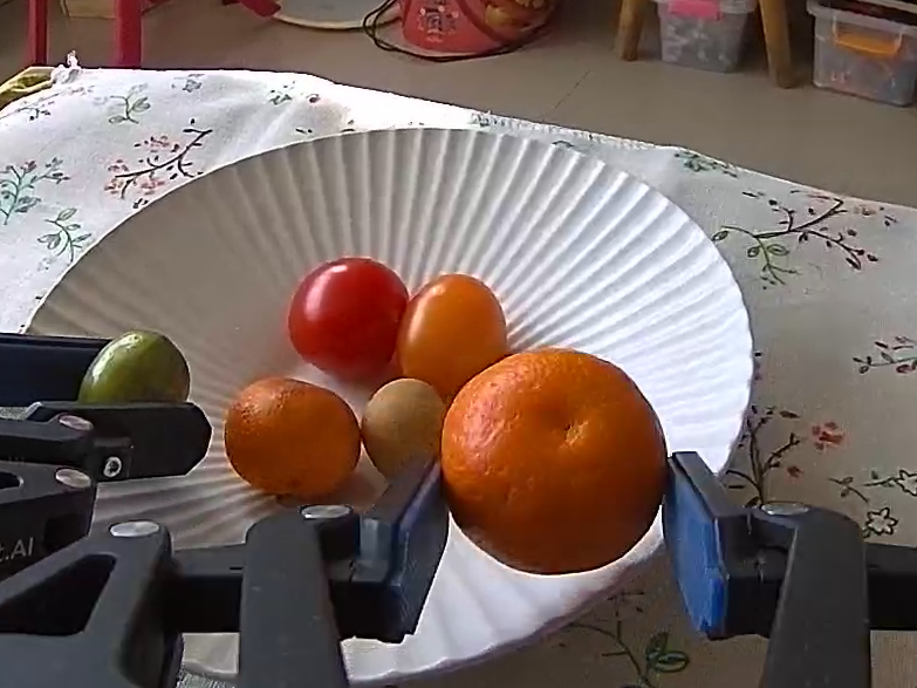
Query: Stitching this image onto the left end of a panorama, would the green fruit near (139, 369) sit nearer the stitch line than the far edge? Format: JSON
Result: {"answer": "no"}
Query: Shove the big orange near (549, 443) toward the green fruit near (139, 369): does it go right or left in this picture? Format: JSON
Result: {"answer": "left"}
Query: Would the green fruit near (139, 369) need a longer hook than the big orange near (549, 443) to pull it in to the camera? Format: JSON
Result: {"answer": "yes"}
